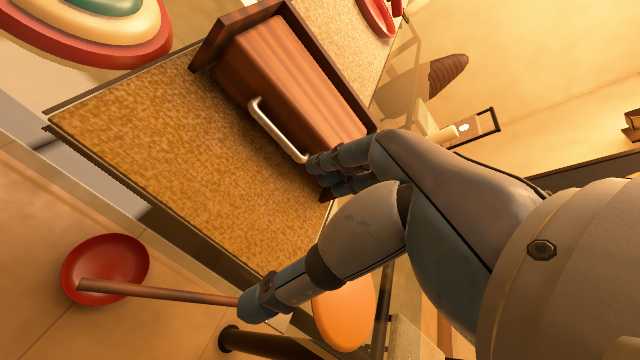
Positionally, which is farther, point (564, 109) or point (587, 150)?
point (564, 109)

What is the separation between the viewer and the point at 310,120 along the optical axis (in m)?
0.403

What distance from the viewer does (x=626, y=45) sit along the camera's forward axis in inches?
104.12

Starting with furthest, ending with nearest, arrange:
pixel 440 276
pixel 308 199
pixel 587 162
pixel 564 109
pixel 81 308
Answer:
pixel 564 109 → pixel 587 162 → pixel 81 308 → pixel 308 199 → pixel 440 276

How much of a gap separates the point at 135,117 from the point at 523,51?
3.985 m

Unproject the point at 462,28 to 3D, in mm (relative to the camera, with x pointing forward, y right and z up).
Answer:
(2977, 1695, 1802)

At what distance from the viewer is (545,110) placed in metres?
3.239

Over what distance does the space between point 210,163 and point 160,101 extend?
0.330 ft

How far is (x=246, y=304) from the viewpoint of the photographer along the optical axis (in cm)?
11.0

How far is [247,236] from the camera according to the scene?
0.359 meters

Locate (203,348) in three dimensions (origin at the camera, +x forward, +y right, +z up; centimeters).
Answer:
(94.6, -44.1, -63.7)

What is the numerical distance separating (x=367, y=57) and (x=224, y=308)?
1157 mm

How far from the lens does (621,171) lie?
2.135m

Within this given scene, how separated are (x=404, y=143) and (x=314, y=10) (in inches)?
32.15

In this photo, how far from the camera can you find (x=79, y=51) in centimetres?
28.1

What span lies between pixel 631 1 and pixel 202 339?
14.581ft

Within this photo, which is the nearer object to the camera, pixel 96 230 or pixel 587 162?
pixel 96 230

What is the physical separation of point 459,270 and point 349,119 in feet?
1.521

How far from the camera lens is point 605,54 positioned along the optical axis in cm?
274.2

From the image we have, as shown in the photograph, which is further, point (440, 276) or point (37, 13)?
point (37, 13)

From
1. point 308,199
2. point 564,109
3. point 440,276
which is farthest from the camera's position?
point 564,109

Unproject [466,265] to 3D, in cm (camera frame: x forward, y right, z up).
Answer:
(5.5, 3.2, -1.9)

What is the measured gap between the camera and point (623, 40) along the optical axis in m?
2.627
